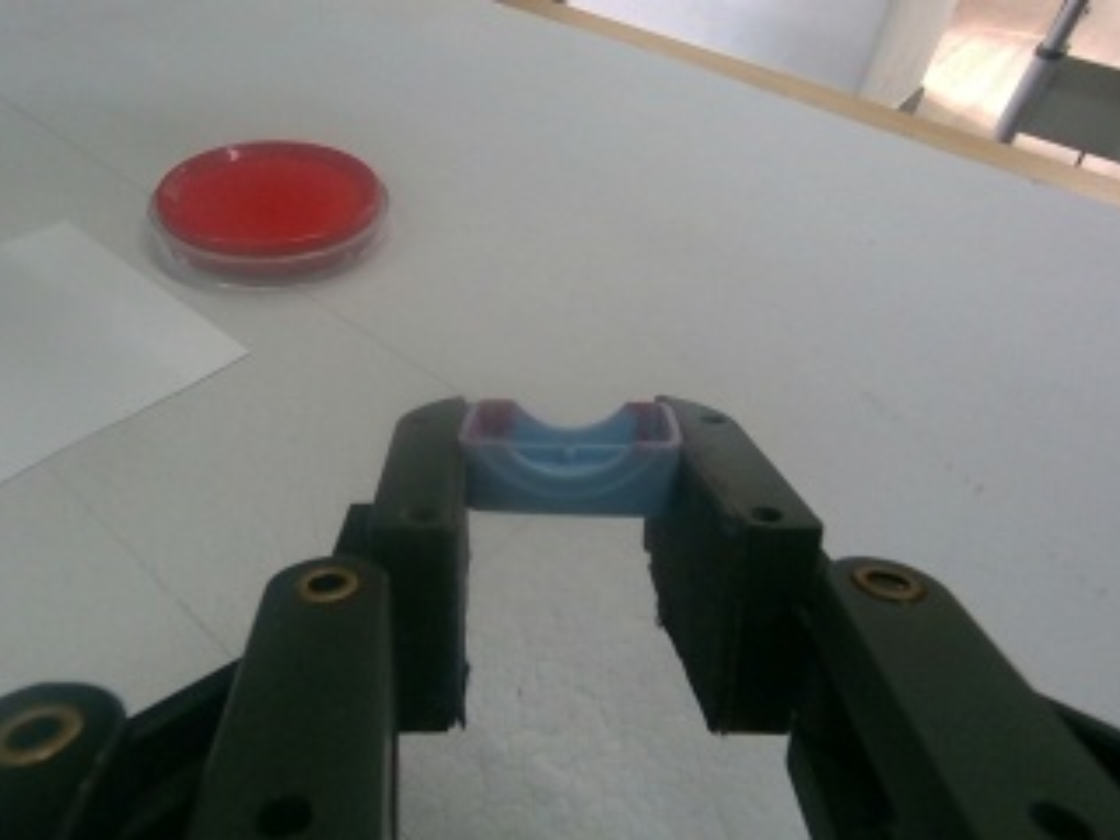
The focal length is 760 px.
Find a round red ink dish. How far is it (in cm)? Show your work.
Position in the image: (267, 208)
Edge pixels: (152, 211), (383, 211)
Size in pixels = 383 - 152 = 231 px
Actual size: about 7.5 cm
Distance from the camera = focal length * actual size / size in pixels = 760 * 7.5 / 231 = 24.7 cm
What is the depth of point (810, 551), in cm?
7.1
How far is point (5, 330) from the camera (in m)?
0.221
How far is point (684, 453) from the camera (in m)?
0.080
